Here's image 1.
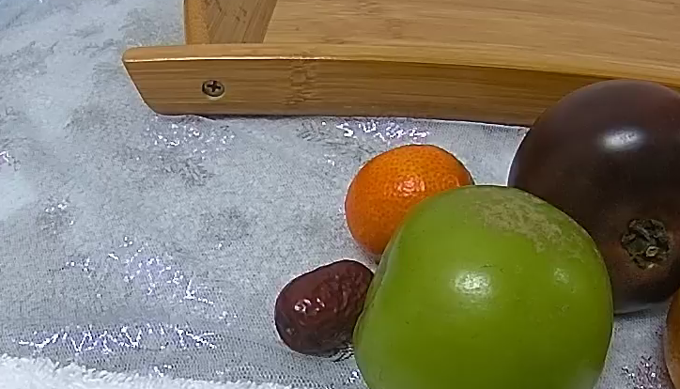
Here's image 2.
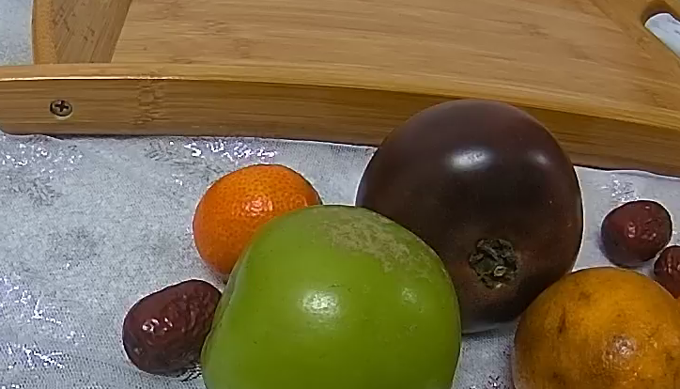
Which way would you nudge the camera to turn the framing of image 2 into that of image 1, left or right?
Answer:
Left
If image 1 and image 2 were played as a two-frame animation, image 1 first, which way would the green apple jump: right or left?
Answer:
Left
